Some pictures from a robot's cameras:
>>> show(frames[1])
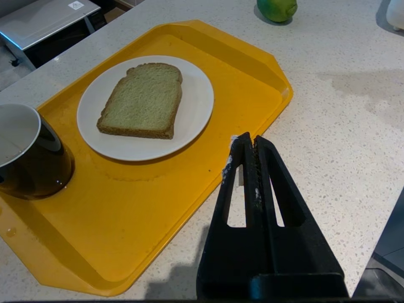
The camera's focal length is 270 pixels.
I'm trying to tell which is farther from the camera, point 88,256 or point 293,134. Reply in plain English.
Point 293,134 is further.

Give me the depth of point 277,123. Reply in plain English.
It's roughly 15.9 inches from the lens.

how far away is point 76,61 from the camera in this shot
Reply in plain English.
Depth: 20.1 inches.

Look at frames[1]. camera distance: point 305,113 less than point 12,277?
no

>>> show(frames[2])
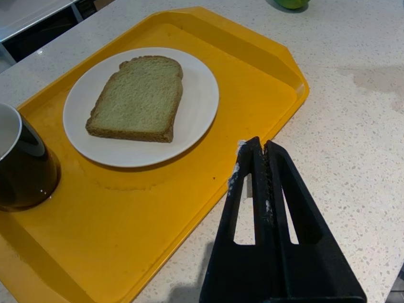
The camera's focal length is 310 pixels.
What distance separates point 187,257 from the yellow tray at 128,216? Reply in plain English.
Estimated: 3.3 inches.

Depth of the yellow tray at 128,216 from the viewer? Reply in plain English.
I'd say 14.0 inches.

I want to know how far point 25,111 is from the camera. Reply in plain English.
17.5 inches from the camera.

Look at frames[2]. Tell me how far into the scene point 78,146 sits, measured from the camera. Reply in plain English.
About 15.4 inches.

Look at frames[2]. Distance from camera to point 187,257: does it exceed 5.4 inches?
yes

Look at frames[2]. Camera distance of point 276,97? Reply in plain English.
Approximately 16.9 inches.

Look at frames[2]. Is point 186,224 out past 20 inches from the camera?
no

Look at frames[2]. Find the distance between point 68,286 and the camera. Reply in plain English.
It's roughly 12.2 inches from the lens.

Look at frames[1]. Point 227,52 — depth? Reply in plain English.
The depth is 18.5 inches.

